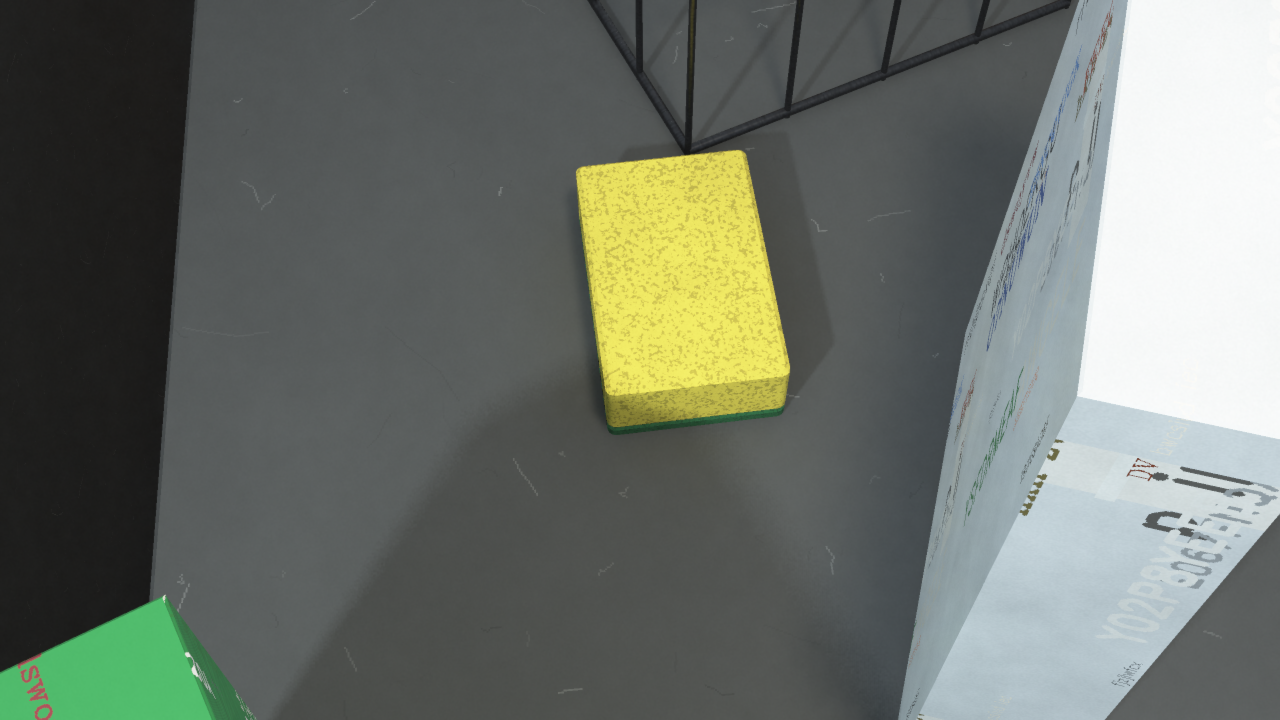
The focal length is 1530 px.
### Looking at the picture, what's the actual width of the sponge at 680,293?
Approximately 7.5 centimetres.

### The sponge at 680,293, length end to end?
11.8 centimetres.

